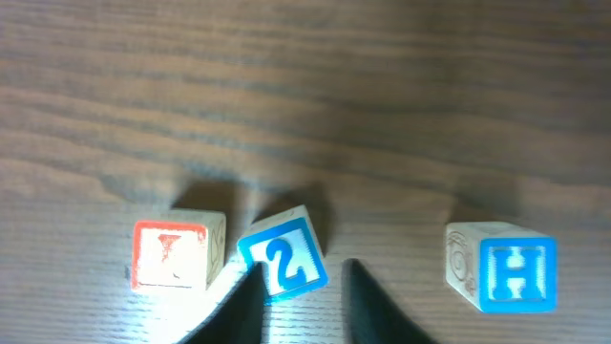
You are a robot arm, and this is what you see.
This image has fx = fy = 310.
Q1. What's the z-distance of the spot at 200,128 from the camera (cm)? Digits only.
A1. 15.2

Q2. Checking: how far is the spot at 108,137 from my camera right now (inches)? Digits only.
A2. 6.0

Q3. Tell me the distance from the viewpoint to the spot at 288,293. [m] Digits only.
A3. 0.123

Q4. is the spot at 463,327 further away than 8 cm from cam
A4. Yes.

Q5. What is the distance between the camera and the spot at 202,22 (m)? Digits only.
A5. 0.150

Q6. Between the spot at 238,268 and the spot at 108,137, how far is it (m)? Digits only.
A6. 0.092

